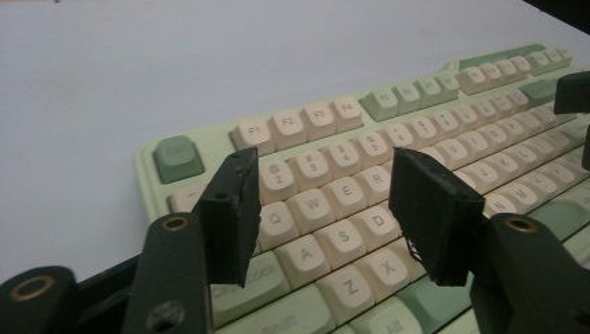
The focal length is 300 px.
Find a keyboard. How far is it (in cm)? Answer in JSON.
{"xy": [337, 281], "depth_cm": 11.6}
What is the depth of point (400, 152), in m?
0.097
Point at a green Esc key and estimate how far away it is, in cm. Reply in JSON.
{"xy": [178, 163], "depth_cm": 13.2}
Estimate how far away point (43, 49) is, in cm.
22.7
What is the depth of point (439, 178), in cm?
7.6
